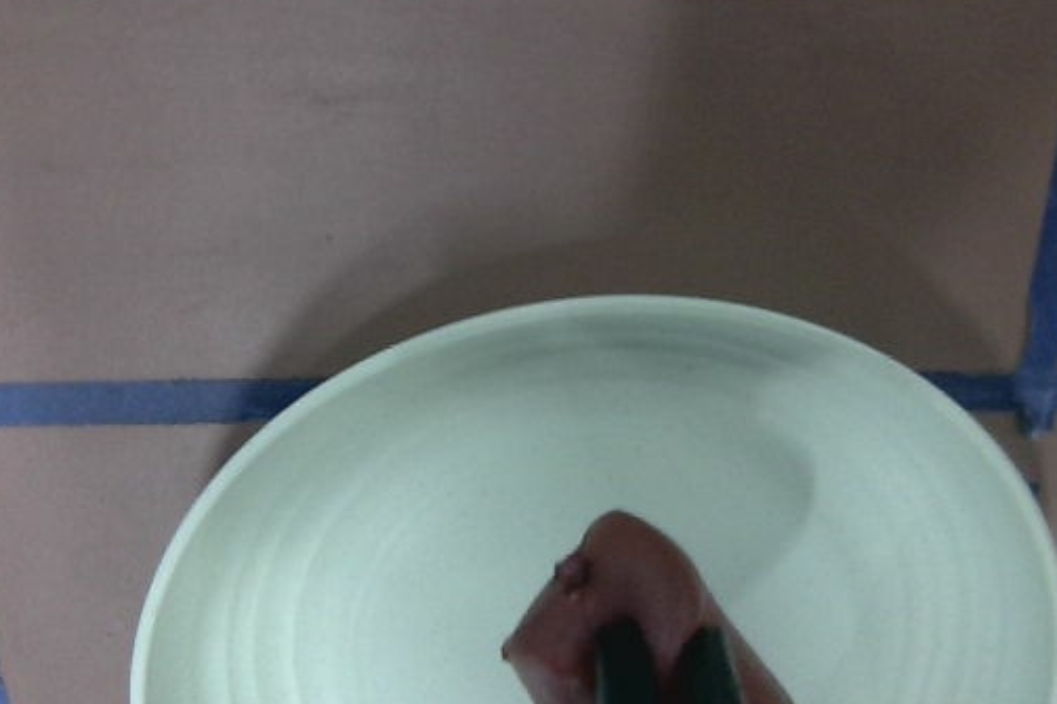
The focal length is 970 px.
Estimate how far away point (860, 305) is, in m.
0.205
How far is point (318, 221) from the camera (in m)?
0.190
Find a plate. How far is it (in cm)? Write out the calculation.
Location: (370, 572)
Edge pixels: (150, 591), (1047, 526)
Span in the image = √((1047 - 150)² + (591 - 526)²) = 899 px
Real span ≈ 18.5 cm
Distance = focal length · real span / span in the image = 970 · 18.5 / 899 = 20.0 cm
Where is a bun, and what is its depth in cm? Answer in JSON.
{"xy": [610, 602], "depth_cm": 15.1}
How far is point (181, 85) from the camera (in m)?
0.179
